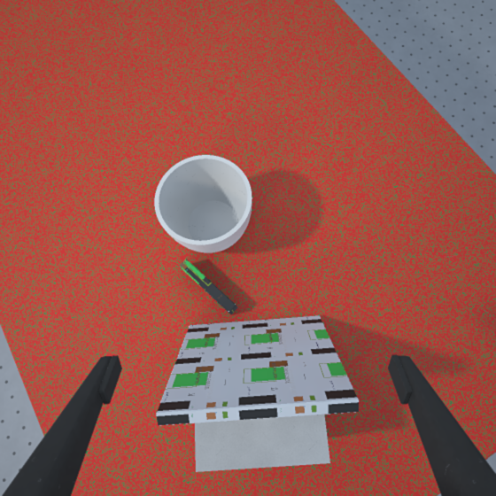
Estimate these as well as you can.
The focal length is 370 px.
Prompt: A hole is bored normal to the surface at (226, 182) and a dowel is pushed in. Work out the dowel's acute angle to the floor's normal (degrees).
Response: 78 degrees

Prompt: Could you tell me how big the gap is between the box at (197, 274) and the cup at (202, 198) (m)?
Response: 0.012 m

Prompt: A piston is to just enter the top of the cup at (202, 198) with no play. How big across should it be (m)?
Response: 0.079 m

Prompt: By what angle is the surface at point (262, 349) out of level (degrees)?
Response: 61 degrees

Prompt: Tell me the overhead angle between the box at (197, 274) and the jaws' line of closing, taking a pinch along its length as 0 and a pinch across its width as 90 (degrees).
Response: 43 degrees

